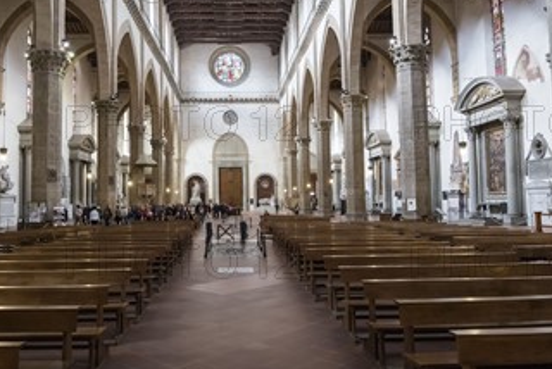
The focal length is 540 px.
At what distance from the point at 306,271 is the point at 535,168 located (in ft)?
35.4

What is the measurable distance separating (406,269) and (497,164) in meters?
14.8

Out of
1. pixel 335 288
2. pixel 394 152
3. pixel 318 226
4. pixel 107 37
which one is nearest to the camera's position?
pixel 335 288

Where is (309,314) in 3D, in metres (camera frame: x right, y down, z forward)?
(0.33, 1.32, 5.59)

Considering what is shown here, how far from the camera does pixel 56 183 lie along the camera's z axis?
41.4ft

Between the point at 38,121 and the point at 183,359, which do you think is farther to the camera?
the point at 38,121

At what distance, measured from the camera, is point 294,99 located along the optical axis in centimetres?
3240

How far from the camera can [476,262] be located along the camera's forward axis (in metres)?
4.91

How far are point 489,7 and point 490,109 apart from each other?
4.30m

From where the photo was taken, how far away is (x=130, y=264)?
5369 mm

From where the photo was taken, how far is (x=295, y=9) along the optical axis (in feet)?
104

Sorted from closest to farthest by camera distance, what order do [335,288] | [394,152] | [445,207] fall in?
[335,288] < [445,207] < [394,152]

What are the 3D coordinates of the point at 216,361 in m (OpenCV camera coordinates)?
(-0.44, 1.29, 3.96)

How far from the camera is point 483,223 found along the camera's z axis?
17.3 meters

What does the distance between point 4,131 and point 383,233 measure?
16193 mm

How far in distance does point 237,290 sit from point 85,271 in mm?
3137

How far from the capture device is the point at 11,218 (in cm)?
1829

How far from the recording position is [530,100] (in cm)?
1649

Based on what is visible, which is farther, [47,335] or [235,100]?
[235,100]

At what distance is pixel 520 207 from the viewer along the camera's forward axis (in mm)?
16669

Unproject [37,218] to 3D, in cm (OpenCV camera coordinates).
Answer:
(-564, 79, 1235)

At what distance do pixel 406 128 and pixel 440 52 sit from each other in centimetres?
1080

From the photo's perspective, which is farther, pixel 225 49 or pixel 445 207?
pixel 225 49
